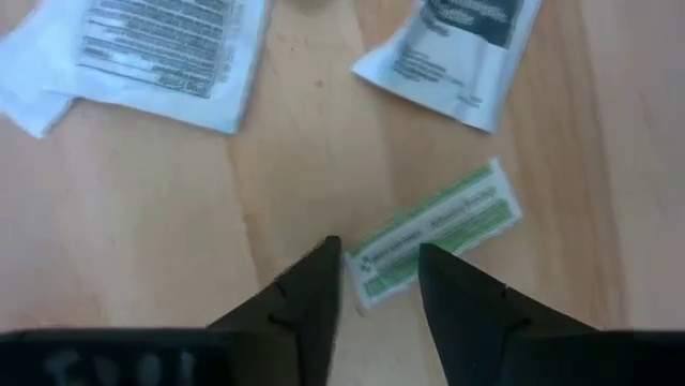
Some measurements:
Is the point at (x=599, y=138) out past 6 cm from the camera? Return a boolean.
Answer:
true
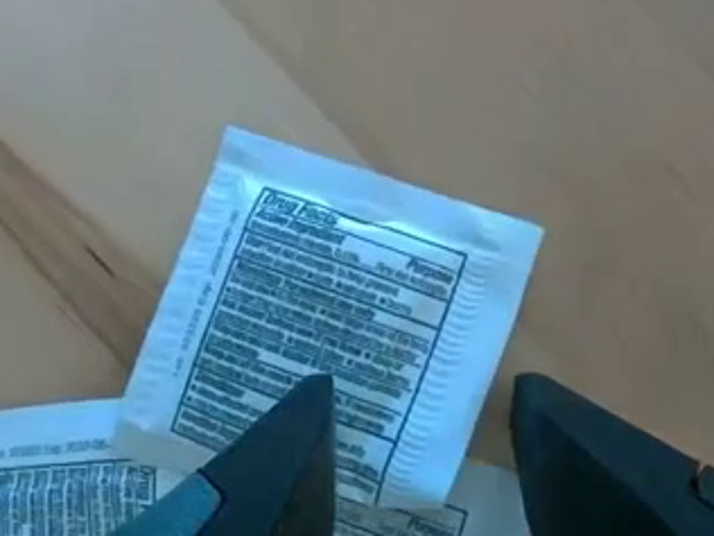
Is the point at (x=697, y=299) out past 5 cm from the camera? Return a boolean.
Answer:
true
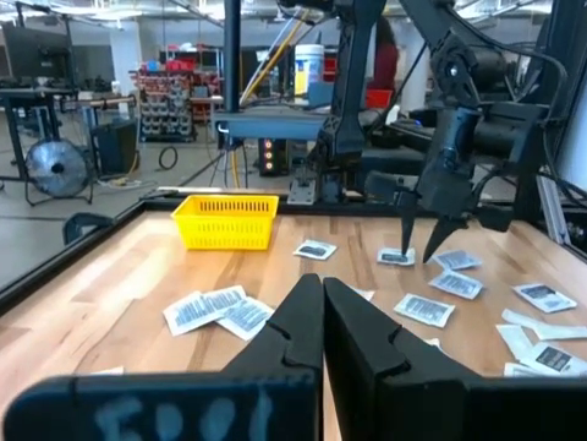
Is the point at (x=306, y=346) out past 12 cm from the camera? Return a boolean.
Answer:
false
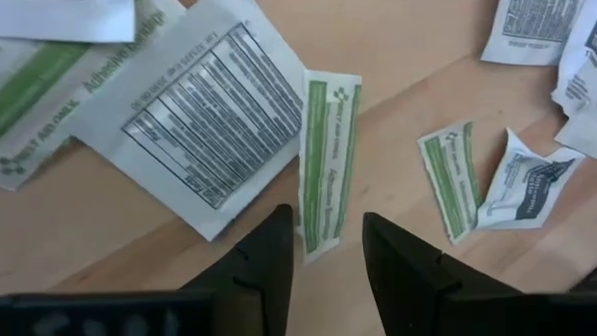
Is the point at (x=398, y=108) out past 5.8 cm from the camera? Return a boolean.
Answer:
true
